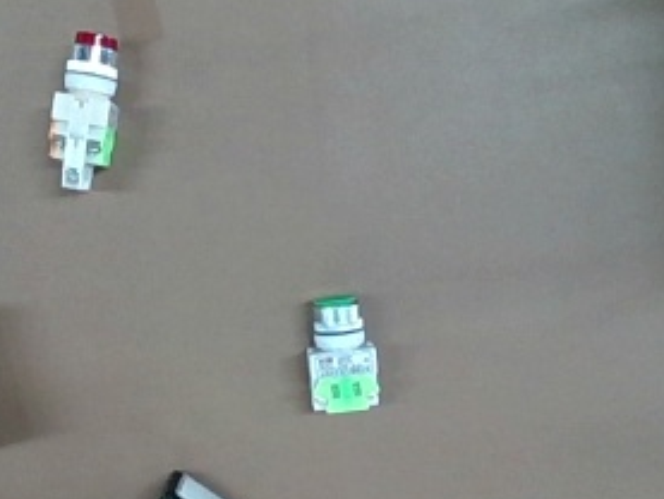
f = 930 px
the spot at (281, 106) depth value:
0.535 m.
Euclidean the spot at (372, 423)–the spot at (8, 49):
0.300 m.
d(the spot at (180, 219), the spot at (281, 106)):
0.085 m.
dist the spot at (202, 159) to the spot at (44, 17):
0.118 m.
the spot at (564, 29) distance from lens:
0.549 m.
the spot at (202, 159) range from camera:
0.532 m.
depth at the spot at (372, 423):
0.549 m.
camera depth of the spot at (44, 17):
0.519 m.
